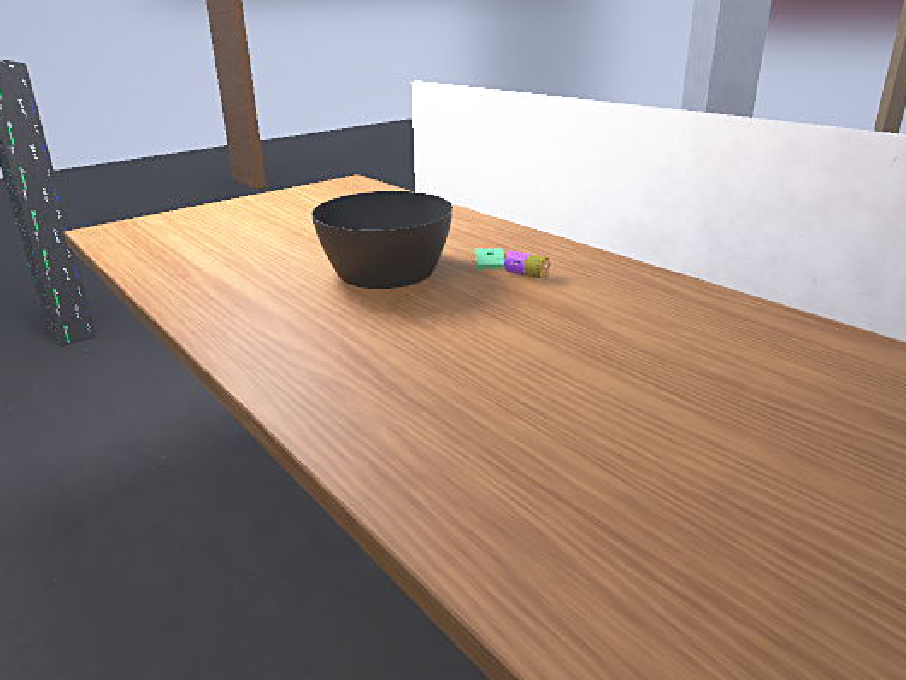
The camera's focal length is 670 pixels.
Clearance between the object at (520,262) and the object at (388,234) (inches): 3.7
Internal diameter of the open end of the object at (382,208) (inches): 8.3
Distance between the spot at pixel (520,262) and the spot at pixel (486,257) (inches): 3.3
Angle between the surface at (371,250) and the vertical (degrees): 14
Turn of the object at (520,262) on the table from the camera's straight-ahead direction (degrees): 55
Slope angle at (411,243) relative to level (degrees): 77
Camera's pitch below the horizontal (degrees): 27
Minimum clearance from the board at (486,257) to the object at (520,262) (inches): 0.4
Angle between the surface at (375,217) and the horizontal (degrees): 73
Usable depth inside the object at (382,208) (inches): 3.6
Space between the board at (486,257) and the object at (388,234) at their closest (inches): 2.3
